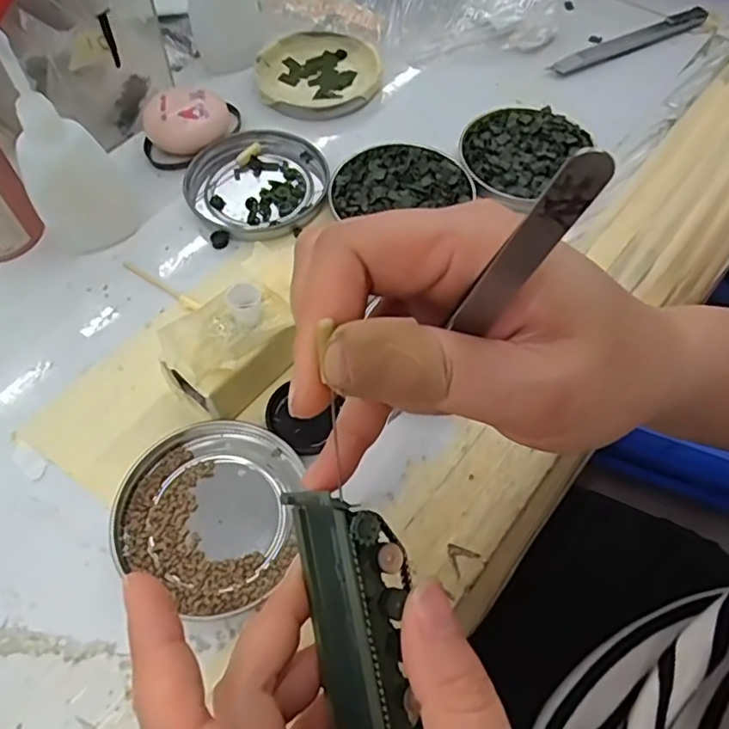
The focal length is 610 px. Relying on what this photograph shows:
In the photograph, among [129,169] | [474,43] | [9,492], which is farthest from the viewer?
[474,43]

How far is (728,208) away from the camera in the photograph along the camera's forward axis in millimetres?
342

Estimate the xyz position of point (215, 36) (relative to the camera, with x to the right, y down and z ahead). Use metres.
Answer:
(-0.096, -0.210, 0.393)

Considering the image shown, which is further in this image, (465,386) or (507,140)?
(507,140)

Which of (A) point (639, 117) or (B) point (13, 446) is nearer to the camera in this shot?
(B) point (13, 446)

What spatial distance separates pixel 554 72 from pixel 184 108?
0.785 feet

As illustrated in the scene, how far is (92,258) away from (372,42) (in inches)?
9.09

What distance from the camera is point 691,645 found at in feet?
1.017

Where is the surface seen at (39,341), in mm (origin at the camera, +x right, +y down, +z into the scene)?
(-160, -11, 301)

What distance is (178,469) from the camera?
26.4 cm

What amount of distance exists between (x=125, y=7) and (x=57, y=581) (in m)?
0.300

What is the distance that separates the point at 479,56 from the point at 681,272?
7.87 inches

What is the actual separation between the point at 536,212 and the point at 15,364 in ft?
0.867

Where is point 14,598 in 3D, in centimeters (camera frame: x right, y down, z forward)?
(-13.7, 9.2, 23.9)

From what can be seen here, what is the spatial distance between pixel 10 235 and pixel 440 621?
0.952 ft

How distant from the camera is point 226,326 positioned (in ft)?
0.859

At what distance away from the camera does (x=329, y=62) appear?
0.414 m

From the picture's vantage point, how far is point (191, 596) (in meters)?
0.237

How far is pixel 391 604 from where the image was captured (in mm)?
168

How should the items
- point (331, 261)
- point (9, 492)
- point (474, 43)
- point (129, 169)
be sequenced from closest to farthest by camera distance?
point (331, 261), point (9, 492), point (129, 169), point (474, 43)

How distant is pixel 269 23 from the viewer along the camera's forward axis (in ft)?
1.348

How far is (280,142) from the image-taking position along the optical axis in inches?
14.46

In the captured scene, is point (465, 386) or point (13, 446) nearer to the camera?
point (465, 386)
